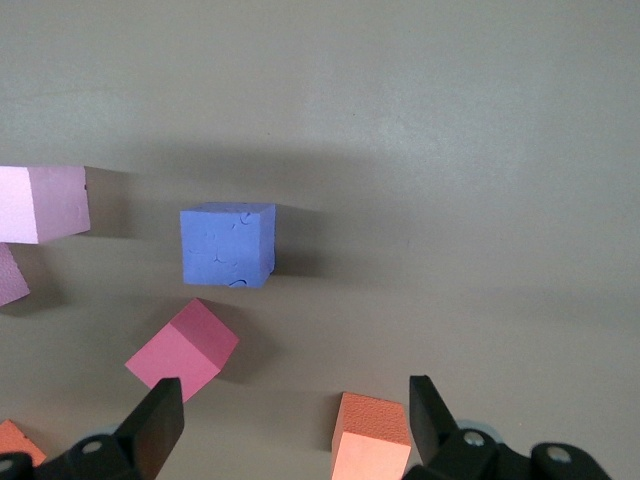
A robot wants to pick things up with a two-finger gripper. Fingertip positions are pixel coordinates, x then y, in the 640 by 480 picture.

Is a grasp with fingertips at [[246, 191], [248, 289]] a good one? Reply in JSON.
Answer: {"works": true}

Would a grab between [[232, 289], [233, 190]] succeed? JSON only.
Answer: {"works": true}

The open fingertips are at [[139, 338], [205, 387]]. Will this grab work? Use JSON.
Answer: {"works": true}

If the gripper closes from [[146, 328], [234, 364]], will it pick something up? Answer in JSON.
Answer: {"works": true}

